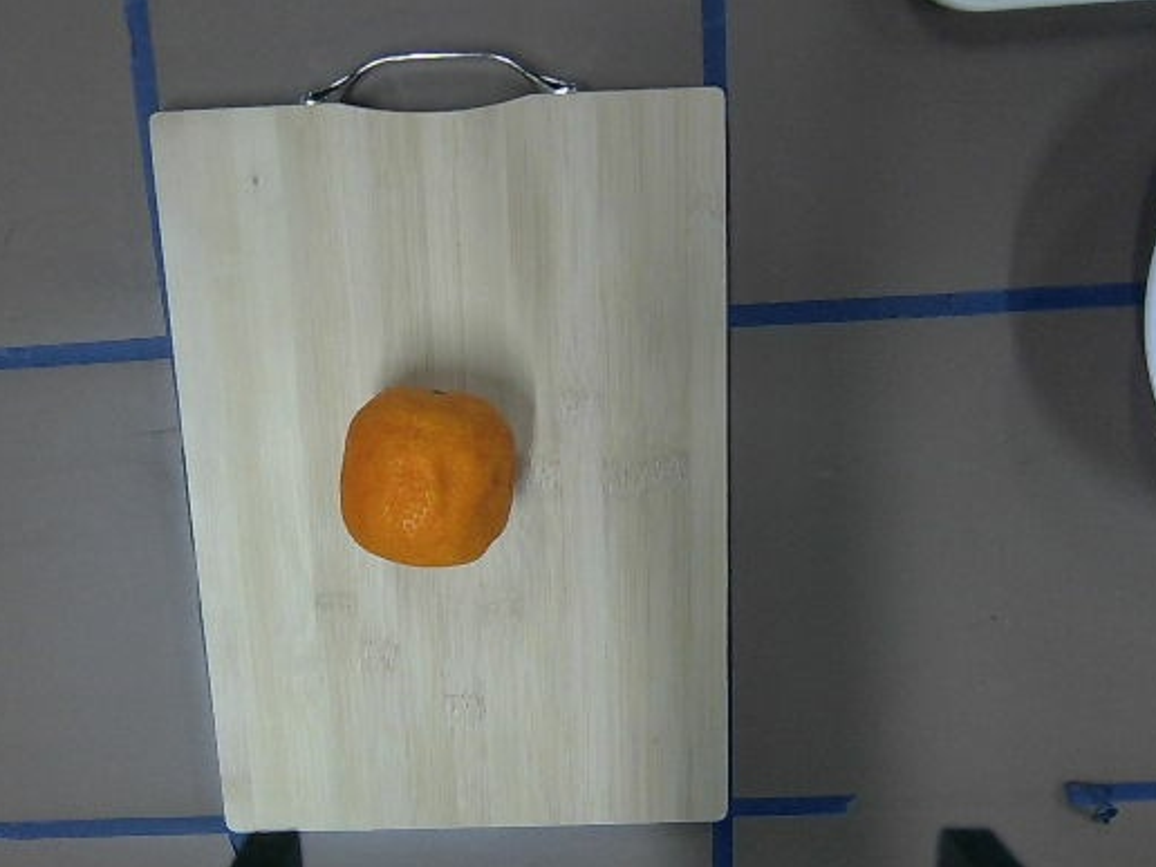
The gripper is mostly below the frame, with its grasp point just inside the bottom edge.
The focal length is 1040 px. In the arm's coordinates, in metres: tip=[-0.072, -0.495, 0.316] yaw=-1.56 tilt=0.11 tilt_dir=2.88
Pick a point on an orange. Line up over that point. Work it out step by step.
Orange: pixel (426, 473)
Spot straight below the gripper: (579, 467)
Error right in the image ≈ -0.060 m
Error up in the image ≈ 0.011 m
Image right, in the arm's axes = (cos(yaw), sin(yaw)) = (cos(-1.56), sin(-1.56)) = (0.011, -1.000)
Image up, in the arm's axes = (-sin(yaw), cos(yaw)) = (1.000, 0.011)
Move = error right × image right + error up × image up = -0.060 × (0.011, -1.000) + 0.011 × (1.000, 0.011) = (0.010, 0.060) m
Goal = tip + move = (-0.072, -0.495) + (0.010, 0.060) = (-0.062, -0.435) m
Distance to move = √(0.010² + 0.060²) = 0.061 m
Lined up before the move (within 0.02 m)? 0.061 ≥ 0.02, so no
